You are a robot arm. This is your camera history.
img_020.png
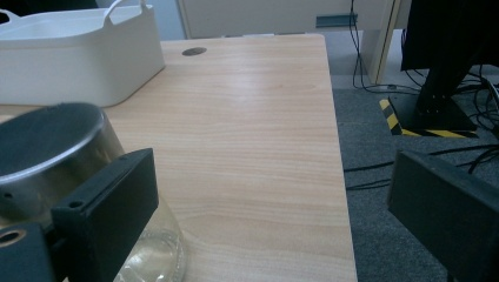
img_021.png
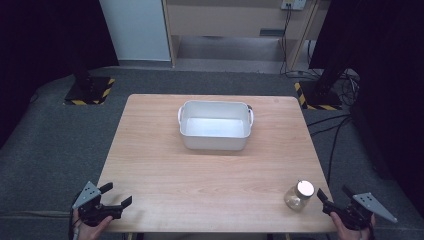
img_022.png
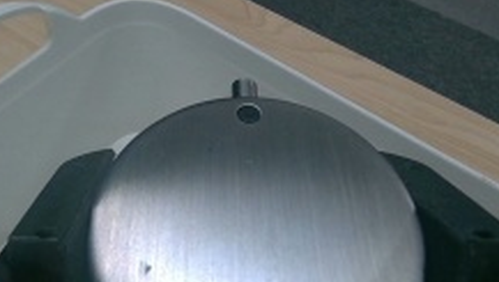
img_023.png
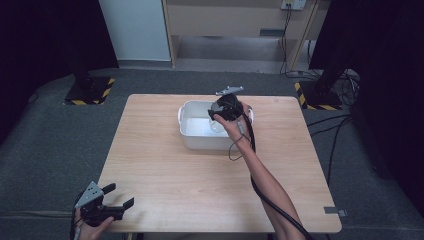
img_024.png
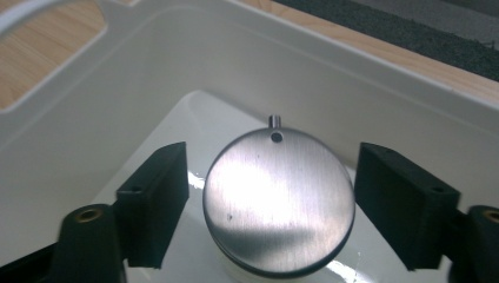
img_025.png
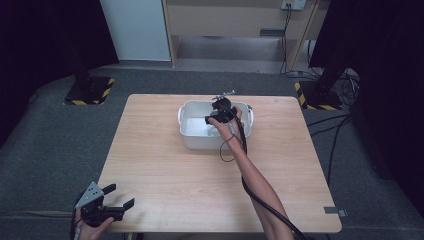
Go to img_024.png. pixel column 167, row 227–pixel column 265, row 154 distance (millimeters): 40
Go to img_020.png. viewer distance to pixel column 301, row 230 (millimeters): 172
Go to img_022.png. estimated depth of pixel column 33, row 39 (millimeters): 338
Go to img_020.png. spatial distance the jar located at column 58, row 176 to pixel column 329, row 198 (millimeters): 166
